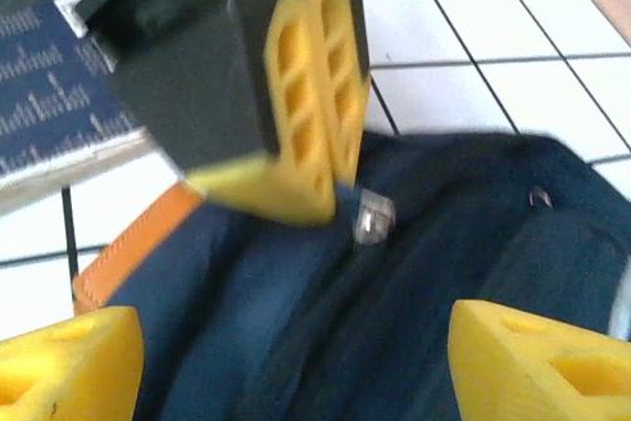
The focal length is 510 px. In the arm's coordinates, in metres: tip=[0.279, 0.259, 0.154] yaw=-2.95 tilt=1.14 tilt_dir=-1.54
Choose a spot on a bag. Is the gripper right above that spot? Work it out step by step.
Bag: at (289, 336)
Where the gripper would land: (225, 393)
Gap right in the image ≈ 0.015 m
Gap up in the image ≈ 0.013 m
Image right, in the arm's axes = (cos(yaw), sin(yaw)) = (cos(-2.95), sin(-2.95)) = (-0.982, -0.190)
Image up, in the arm's axes = (-sin(yaw), cos(yaw)) = (0.190, -0.982)
Move = gap right × image right + gap up × image up = 0.015 × (-0.982, -0.190) + 0.013 × (0.190, -0.982) = (-0.012, -0.016) m
New position = tip + move = (0.279, 0.259) + (-0.012, -0.016) = (0.267, 0.243) m
Distance to move = √((-0.012)² + (-0.016)²) = 0.02000 m
Lined up (within 0.02 m)? 0.02000 ≥ 0.02, so no
